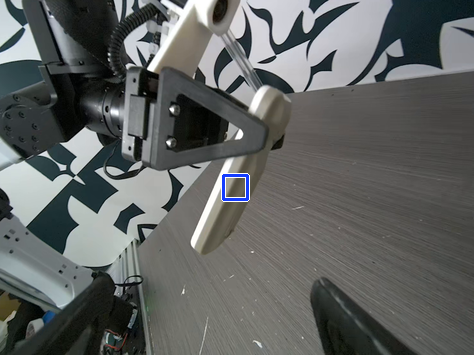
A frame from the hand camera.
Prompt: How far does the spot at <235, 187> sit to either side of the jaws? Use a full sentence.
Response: Taken left-right from the claw, the spot at <235, 187> is located 18 mm to the right.

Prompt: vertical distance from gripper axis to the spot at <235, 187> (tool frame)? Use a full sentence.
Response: The vertical component of the spot at <235, 187>'s offset from the gripper axis, in the wrist image, is 4 mm up.

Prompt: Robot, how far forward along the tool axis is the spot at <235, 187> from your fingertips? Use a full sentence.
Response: In the gripper's forward direction, the gap from the tips to the spot at <235, 187> measures 70 mm.

